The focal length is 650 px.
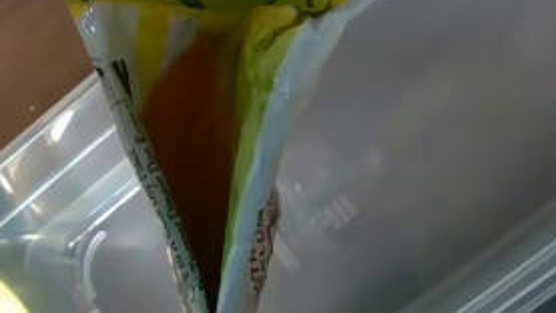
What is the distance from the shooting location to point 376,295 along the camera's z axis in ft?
0.921

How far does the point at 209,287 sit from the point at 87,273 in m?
0.230

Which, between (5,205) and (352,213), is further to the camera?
(352,213)

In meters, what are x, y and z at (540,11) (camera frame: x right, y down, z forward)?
(0.111, -0.062, 0.289)

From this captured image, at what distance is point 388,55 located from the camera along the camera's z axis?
296 mm

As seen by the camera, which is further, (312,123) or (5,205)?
(312,123)

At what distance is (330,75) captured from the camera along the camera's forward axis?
298mm

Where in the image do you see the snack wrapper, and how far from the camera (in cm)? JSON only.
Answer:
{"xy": [199, 113], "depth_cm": 9.1}

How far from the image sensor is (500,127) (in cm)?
28.4

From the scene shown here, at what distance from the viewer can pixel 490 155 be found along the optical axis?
283 mm

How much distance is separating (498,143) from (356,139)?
5.9cm

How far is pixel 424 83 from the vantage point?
0.292m

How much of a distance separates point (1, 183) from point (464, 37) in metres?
0.201

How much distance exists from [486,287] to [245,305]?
8.40 inches

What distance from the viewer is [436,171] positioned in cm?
28.5

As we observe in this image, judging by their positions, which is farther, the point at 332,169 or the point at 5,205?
the point at 332,169

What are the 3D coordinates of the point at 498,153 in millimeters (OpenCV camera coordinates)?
(92, -1, 283)

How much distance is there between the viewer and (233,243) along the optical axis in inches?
3.23
